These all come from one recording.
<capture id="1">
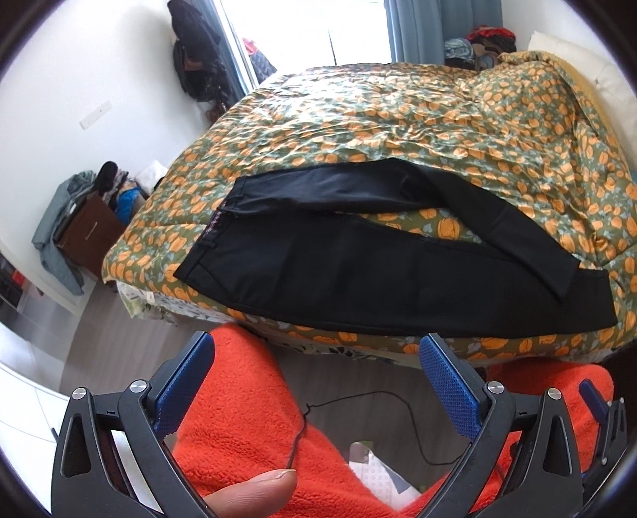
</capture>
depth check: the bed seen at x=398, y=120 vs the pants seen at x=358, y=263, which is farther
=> the bed
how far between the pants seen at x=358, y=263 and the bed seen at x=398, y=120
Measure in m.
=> ~0.63 m
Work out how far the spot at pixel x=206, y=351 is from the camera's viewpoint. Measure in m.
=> ~0.10 m
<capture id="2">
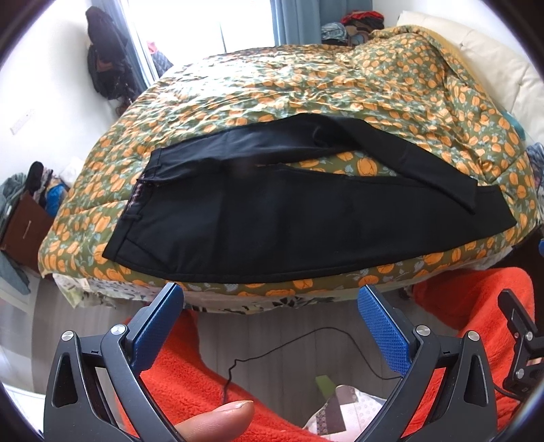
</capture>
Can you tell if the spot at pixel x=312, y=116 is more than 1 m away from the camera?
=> no
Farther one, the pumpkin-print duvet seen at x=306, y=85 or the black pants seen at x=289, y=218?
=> the pumpkin-print duvet
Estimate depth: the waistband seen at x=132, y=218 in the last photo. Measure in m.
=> ~0.34 m
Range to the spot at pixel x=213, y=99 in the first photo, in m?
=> ~2.07 m
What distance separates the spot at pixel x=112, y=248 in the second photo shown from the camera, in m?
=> ~0.31 m
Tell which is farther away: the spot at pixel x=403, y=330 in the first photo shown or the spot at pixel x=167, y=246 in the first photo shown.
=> the spot at pixel x=167, y=246 in the first photo shown
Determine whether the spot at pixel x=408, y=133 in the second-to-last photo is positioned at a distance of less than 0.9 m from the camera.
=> yes
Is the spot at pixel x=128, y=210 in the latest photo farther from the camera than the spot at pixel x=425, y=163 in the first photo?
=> no
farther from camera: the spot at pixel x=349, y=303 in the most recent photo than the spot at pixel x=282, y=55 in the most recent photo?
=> no
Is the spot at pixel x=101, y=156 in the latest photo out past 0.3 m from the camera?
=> yes
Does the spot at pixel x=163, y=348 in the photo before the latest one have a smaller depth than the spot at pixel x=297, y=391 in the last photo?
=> no
